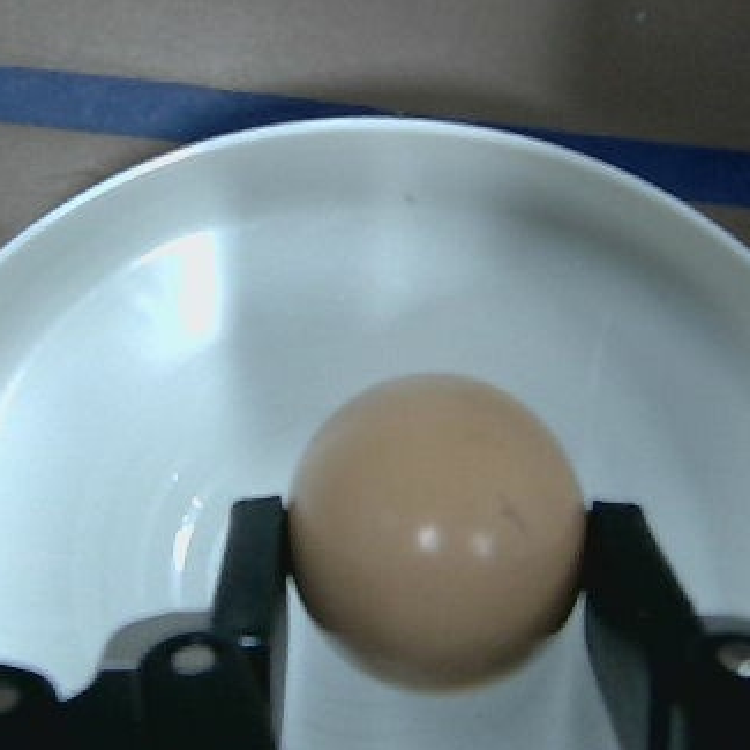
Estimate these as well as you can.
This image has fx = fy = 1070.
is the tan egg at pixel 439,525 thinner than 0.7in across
no
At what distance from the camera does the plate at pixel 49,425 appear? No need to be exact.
19cm
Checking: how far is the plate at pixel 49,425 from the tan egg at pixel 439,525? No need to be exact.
9cm
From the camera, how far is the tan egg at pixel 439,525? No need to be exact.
13cm
